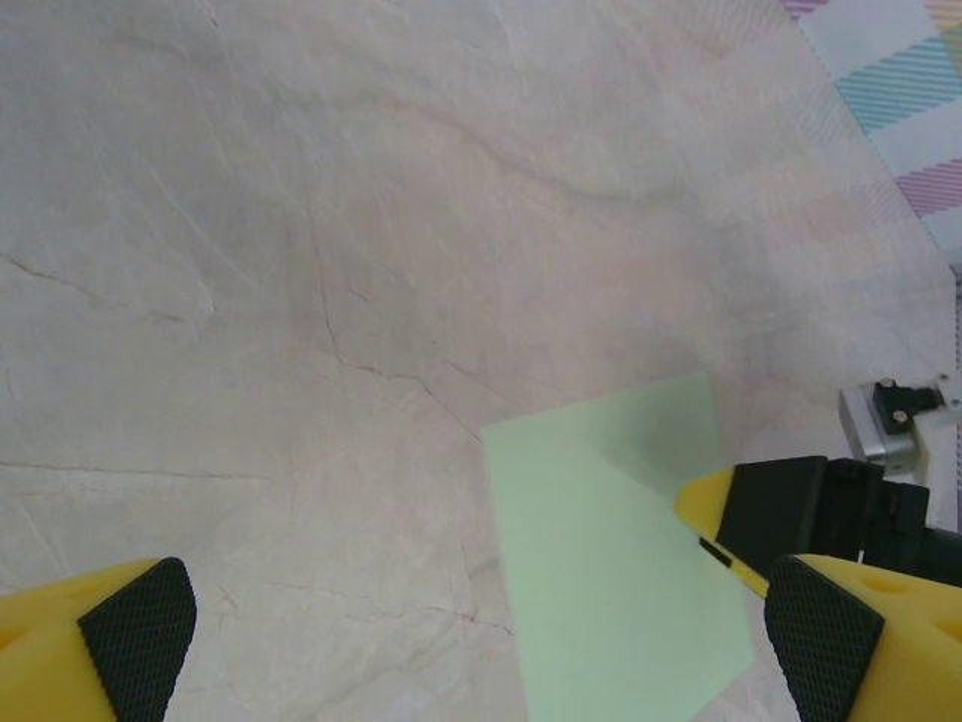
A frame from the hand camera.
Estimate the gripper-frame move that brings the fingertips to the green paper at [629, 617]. right by 82mm / down by 182mm / forward by 150mm
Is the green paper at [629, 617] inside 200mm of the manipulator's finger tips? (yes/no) no
